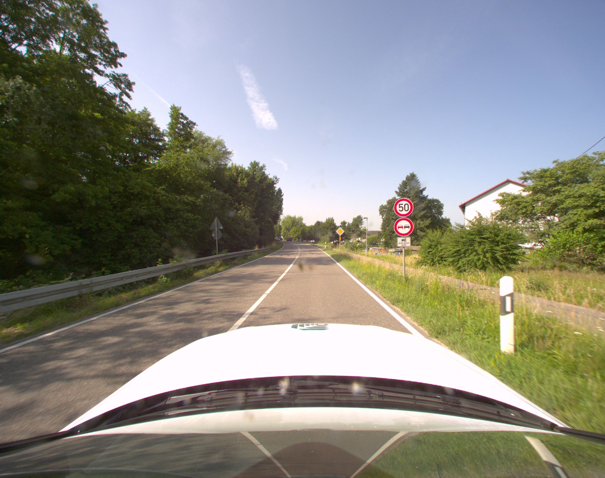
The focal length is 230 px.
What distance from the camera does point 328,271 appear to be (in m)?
11.3

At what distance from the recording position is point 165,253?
1689 cm

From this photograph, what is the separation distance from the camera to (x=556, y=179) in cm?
1089

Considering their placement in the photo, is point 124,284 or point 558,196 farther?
point 558,196

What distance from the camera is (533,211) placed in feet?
36.9

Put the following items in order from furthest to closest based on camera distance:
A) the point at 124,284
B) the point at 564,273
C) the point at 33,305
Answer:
the point at 564,273 > the point at 124,284 > the point at 33,305

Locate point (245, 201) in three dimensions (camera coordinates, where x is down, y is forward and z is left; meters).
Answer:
(-5.84, 36.70, 9.86)

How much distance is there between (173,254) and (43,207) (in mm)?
6925

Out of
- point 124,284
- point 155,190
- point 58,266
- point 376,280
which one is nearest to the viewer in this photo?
point 124,284

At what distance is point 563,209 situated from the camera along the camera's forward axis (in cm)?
998

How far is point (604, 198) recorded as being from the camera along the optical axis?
878 centimetres

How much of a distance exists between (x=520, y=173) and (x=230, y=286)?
16.3 m

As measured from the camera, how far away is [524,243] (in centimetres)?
1082

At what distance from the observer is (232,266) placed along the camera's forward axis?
43.2 feet

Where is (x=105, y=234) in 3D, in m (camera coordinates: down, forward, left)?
(-0.21, 13.77, 12.24)

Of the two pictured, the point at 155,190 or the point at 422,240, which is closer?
the point at 422,240

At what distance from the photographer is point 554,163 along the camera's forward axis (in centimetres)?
1217

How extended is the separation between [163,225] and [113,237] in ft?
11.1

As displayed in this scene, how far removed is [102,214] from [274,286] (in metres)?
12.6

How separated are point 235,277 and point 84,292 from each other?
5010 millimetres

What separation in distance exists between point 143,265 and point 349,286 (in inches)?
588

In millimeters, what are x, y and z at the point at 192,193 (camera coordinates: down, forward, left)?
(-4192, 21978, 11118)

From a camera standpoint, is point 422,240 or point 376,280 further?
point 422,240
